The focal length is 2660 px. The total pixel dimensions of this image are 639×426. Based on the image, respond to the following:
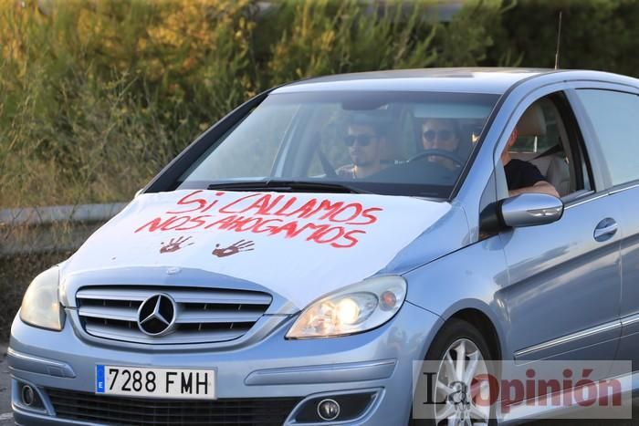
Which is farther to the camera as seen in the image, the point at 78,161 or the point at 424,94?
the point at 78,161

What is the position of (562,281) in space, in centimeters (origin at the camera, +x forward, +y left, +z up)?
(1091, -100, -28)

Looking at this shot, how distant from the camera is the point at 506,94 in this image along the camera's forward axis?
11.6m

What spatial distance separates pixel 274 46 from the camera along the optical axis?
101 ft

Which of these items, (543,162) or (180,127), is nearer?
(543,162)

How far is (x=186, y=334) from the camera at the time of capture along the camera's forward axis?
9.31 meters

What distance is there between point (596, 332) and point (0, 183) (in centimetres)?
676

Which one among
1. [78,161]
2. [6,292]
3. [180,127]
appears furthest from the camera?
[180,127]

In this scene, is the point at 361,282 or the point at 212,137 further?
the point at 212,137

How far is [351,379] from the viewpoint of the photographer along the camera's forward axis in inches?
356

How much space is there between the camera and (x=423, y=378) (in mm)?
9352

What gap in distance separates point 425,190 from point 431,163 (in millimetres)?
401

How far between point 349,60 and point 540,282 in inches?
773

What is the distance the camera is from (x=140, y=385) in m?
9.27

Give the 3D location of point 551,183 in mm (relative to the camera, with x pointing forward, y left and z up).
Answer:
(12375, -1082, 136)

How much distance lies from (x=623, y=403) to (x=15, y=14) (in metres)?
12.7

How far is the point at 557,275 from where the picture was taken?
35.6 feet

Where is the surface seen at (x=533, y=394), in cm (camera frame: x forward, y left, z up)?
(1081, -87, -74)

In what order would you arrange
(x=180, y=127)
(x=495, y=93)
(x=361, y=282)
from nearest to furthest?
(x=361, y=282) < (x=495, y=93) < (x=180, y=127)

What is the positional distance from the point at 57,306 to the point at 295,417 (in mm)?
1313

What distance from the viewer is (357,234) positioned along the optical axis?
10008 millimetres

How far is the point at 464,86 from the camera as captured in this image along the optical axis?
11.9m

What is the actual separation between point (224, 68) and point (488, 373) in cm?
1763
